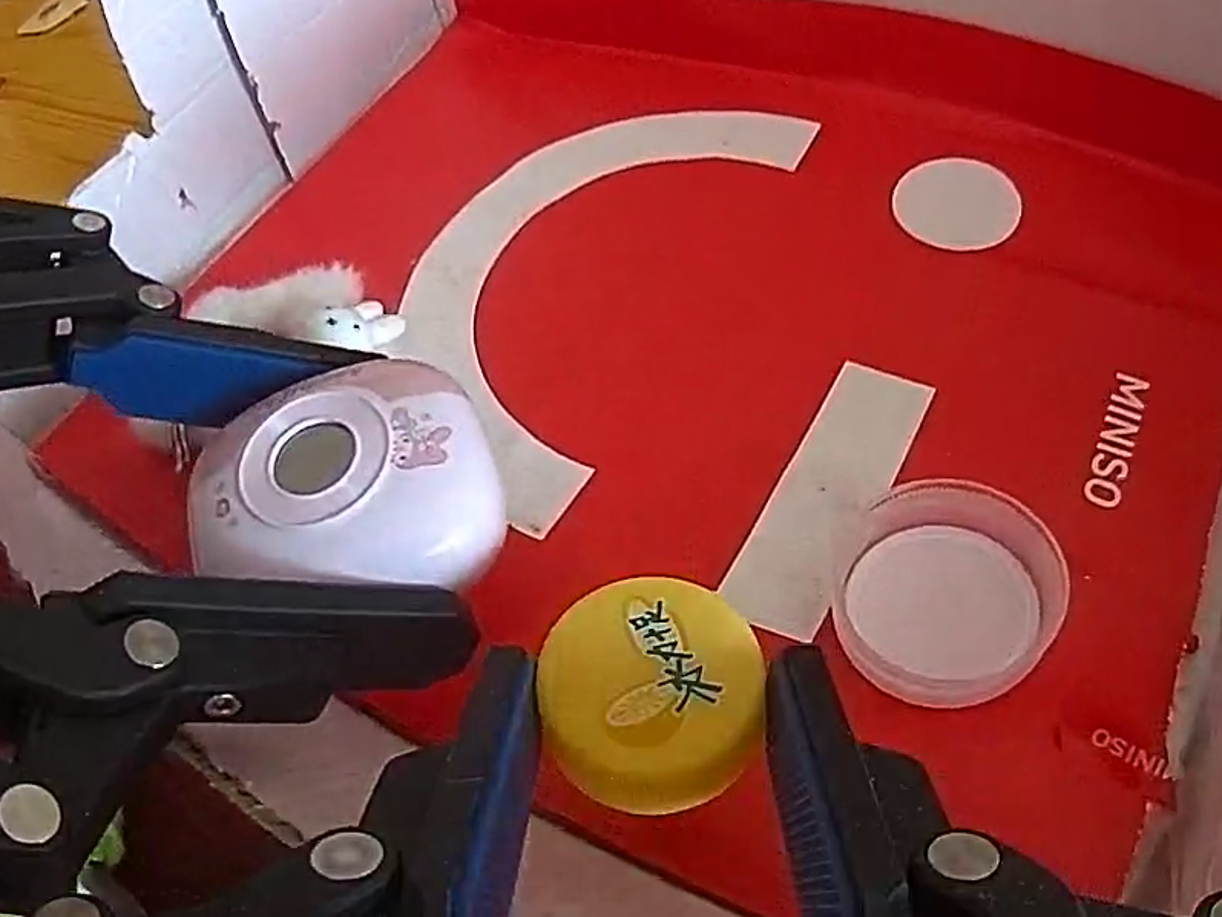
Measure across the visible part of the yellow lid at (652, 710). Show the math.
True span: about 3.2 cm
Edge pixels: (652, 575), (652, 819)
Apparent span = 819 - 575 = 244 px
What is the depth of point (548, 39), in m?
0.281
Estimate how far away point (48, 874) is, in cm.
7.4
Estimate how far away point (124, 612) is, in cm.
10.2
